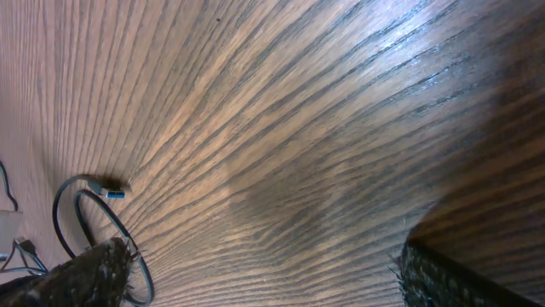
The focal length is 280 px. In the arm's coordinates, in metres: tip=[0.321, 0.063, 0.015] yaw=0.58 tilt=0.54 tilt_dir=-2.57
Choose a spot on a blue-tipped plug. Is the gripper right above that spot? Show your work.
Blue-tipped plug: pixel (115, 192)
Spot straight below the gripper: (304, 212)
Error right in the picture ≈ -0.159 m
Error up in the picture ≈ -0.046 m, after correcting for the viewing angle (in raw pixels, the point is above the landing spot)
Picture right, in the arm's axes = (cos(yaw), sin(yaw)) = (cos(0.58), sin(0.58)) = (0.836, 0.548)
Picture up, in the arm's axes = (-sin(yaw), cos(yaw)) = (-0.548, 0.836)
Move = error right × picture right + error up × picture up = -0.159 × (0.836, 0.548) + (-0.046) × (-0.548, 0.836) = (-0.108, -0.126) m
Goal = tip + move = (0.321, 0.063) + (-0.108, -0.126) = (0.213, -0.063) m
Length of the move = √((-0.108)² + (-0.126)²) = 0.166 m
Lined up (within 0.02 m)? 0.166 ≥ 0.02, so no
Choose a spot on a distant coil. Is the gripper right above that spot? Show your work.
Distant coil: pixel (56, 215)
Spot straight below the gripper: (304, 212)
Error right in the picture ≈ -0.339 m
Error up in the picture ≈ -0.145 m
Picture right, in the arm's axes = (cos(yaw), sin(yaw)) = (cos(0.58), sin(0.58)) = (0.836, 0.548)
Picture up, in the arm's axes = (-sin(yaw), cos(yaw)) = (-0.548, 0.836)
Move = error right × picture right + error up × picture up = -0.339 × (0.836, 0.548) + (-0.145) × (-0.548, 0.836) = (-0.204, -0.307) m
Goal = tip + move = (0.321, 0.063) + (-0.204, -0.307) = (0.117, -0.244) m
Length of the move = √((-0.204)² + (-0.307)²) = 0.369 m
Lined up (within 0.02 m)? 0.369 ≥ 0.02, so no
